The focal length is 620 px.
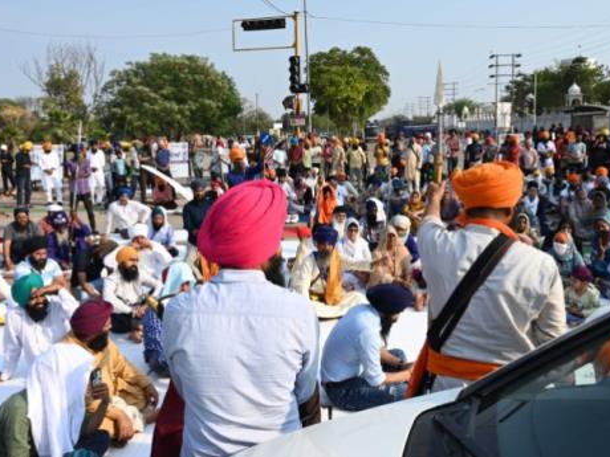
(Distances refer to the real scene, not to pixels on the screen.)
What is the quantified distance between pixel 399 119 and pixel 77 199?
5951cm

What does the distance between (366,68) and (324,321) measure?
1734 inches

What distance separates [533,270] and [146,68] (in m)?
51.6

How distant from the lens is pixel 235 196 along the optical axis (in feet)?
5.92

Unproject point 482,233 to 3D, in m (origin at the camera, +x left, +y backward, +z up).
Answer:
(-0.63, -2.22, -0.02)

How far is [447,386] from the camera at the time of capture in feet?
7.58

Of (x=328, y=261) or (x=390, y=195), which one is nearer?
(x=328, y=261)

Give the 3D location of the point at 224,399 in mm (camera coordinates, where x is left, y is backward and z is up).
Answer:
(226, -1747, -482)

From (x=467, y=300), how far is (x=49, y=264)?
5198 millimetres

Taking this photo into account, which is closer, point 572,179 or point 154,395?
point 154,395

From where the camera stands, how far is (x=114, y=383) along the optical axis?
416cm

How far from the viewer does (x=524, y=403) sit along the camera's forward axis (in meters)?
1.80

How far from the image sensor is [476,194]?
224 cm

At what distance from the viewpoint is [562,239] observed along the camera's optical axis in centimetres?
693

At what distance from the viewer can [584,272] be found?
596 cm

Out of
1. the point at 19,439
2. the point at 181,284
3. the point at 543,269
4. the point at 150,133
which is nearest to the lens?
the point at 543,269

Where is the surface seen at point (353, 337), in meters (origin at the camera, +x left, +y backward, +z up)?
(-0.31, -3.93, -0.69)

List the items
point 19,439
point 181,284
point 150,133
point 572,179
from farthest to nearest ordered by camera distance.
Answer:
point 150,133
point 572,179
point 181,284
point 19,439

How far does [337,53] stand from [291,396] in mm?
45462

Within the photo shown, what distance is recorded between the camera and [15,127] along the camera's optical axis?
37.4 meters

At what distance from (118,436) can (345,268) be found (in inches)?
158

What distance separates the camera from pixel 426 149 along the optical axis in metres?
16.8

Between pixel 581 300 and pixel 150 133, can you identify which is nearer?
pixel 581 300
